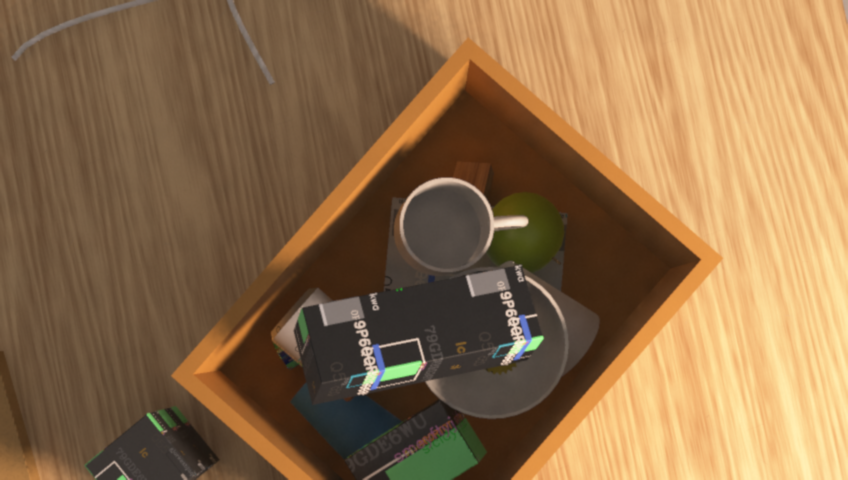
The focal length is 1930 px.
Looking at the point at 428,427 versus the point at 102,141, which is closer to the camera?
the point at 428,427

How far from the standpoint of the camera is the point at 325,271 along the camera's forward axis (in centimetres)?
192.5

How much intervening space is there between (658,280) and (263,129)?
42.3 cm

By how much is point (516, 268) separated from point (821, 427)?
1.339ft

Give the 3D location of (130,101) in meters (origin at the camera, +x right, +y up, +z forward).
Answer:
(-0.295, 0.139, 1.937)

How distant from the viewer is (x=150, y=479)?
171.8cm

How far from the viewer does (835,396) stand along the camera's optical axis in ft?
6.304

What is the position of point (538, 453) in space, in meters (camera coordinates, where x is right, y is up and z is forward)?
(0.101, -0.188, 1.700)

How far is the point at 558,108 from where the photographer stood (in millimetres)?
1936

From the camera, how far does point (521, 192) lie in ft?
6.097

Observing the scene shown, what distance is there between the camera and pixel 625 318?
1.923 metres

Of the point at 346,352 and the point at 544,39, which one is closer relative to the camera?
the point at 346,352

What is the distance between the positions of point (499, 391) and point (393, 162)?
24.4 cm

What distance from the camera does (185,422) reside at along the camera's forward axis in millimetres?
1895

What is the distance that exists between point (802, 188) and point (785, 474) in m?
0.286

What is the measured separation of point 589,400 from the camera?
1.702 m

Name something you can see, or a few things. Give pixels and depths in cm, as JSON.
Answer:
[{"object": "mug", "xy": [447, 226], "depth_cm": 184.2}]
